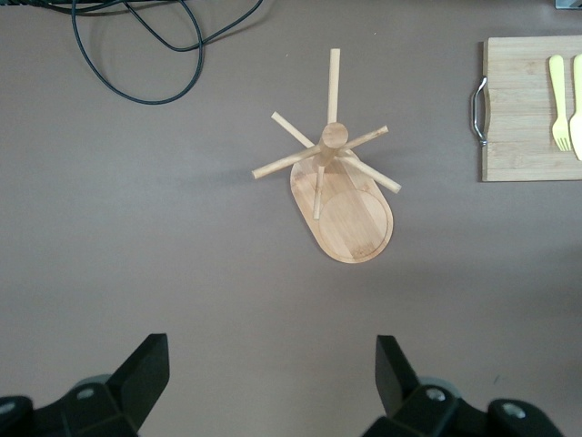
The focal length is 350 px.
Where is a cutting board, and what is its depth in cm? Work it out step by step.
Pixel: (522, 152)
Edges: (531, 37), (531, 179)
Apparent size = 179 - 37 = 142 px
Physical size ~ 23.7 cm
Depth = focal length * physical size / apparent size = 350 * 23.7 / 142 = 58.4 cm
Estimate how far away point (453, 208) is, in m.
0.619
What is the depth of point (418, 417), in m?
0.095
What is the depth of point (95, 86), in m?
0.612
